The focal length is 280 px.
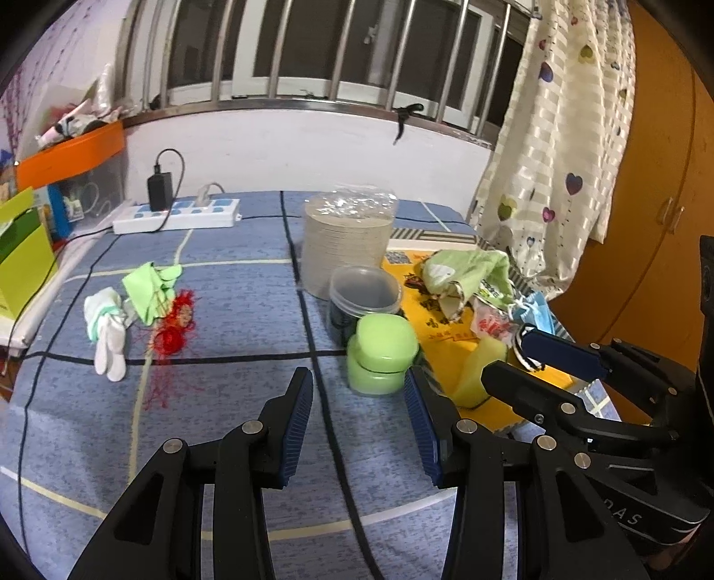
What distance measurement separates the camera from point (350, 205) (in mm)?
265

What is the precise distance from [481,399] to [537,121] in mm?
719

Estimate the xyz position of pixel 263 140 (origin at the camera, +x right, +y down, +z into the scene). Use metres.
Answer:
(-0.217, -0.380, 0.534)

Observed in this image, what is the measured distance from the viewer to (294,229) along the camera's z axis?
1.436ft

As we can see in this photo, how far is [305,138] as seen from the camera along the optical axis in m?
0.555

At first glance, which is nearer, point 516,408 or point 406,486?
point 516,408

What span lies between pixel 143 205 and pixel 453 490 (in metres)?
0.646

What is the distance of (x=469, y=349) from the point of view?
0.289 meters

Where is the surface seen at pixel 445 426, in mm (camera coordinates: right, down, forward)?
(28, 39, 78)

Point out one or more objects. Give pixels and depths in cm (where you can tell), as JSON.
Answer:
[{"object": "power strip", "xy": [179, 217], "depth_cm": 38.6}, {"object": "green cloth", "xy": [149, 285], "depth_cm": 25.5}, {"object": "clear tub", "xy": [364, 294]}, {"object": "green lidded jar", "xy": [384, 352], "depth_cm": 20.0}, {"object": "red tassel ornament", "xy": [176, 325], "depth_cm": 22.9}, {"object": "white sock", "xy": [106, 335]}]

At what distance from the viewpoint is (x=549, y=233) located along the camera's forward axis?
2.253ft

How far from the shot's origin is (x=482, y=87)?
564 mm

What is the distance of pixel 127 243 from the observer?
34.2cm

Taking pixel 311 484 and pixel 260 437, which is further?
pixel 311 484

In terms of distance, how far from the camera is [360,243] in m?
0.264

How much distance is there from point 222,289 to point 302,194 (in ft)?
1.076

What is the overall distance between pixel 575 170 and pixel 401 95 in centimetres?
52.8

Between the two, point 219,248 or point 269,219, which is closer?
point 219,248
